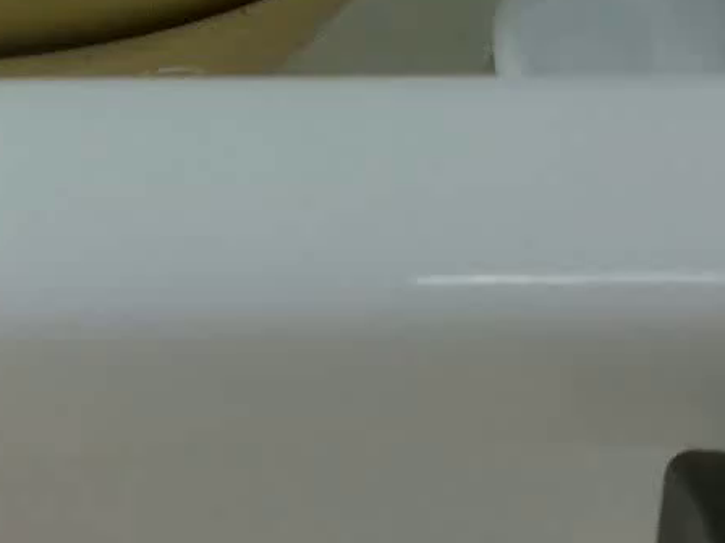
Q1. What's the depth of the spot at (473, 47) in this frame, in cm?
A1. 38.9 centimeters

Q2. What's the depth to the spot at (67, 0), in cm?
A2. 22.1 centimeters

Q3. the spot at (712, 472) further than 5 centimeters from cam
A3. Yes

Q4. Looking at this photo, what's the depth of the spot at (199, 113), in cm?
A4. 11.8 centimeters

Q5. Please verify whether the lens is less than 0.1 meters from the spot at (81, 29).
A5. No

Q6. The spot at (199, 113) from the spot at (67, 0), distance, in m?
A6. 0.112 meters

